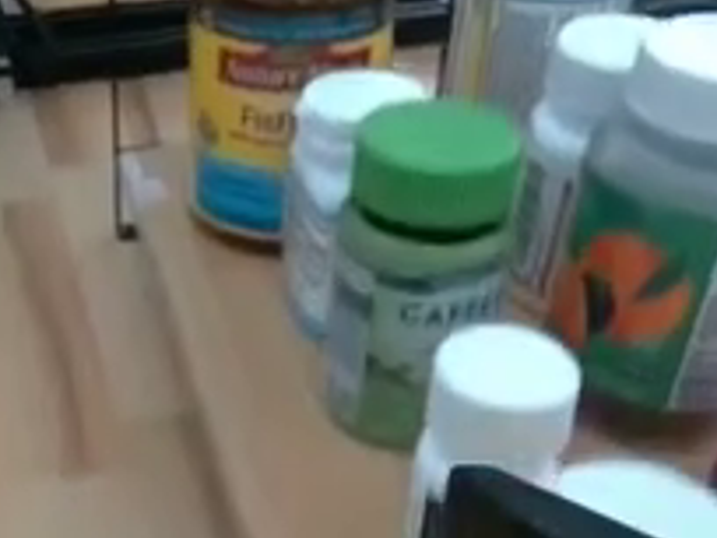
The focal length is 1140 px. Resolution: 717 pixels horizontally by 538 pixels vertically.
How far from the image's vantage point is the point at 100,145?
0.616m

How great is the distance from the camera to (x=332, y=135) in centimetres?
37.3

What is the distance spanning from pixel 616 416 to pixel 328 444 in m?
0.090

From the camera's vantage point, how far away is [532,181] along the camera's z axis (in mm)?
420

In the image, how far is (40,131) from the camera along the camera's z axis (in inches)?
24.53

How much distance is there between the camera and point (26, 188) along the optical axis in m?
0.571

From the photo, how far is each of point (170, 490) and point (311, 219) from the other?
0.358ft

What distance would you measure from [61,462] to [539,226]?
187mm

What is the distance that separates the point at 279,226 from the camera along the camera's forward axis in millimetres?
440

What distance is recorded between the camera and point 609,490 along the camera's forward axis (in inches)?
10.34

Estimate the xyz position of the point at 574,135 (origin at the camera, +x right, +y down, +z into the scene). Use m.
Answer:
(0.066, -0.043, 0.403)

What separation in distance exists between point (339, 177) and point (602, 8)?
14.0 centimetres

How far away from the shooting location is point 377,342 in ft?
1.140

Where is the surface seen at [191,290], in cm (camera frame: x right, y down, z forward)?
(-6.3, 0.8, 42.8)

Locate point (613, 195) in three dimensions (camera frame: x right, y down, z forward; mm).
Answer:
(68, -20, 350)

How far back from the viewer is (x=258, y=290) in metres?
0.431
